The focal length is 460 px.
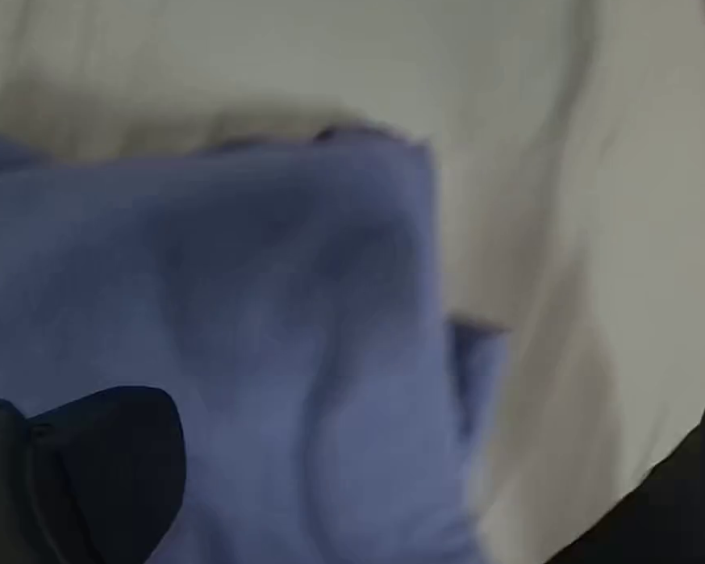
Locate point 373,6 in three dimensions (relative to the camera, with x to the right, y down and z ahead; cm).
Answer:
(0.6, -11.9, 17.4)

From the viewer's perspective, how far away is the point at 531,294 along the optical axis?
216 mm

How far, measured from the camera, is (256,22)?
6.16 inches

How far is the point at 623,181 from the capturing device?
0.247 m

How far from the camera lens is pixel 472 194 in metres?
0.198

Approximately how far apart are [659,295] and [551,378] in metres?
0.119

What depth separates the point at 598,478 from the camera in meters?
0.248

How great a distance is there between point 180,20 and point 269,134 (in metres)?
0.056

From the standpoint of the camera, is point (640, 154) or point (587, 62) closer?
point (587, 62)

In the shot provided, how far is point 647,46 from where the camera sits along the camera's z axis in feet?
0.855

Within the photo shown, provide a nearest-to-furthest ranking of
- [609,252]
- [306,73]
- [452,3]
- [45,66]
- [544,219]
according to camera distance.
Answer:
[45,66], [306,73], [452,3], [544,219], [609,252]

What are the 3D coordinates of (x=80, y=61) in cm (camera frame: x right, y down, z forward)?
(-10.1, -6.9, 13.3)

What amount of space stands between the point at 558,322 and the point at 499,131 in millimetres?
105

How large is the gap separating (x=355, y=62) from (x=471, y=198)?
79mm

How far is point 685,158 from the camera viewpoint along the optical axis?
0.924 ft

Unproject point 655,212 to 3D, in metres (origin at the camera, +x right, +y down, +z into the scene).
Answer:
(0.205, -0.039, 0.263)

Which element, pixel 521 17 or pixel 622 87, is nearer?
pixel 521 17

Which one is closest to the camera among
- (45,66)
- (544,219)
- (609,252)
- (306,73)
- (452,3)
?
(45,66)

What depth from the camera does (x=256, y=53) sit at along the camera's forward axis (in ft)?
0.518

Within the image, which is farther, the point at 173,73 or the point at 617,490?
the point at 617,490

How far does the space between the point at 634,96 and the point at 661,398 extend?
21.7 centimetres

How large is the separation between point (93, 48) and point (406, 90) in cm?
12.8

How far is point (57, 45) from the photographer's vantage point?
0.425 ft
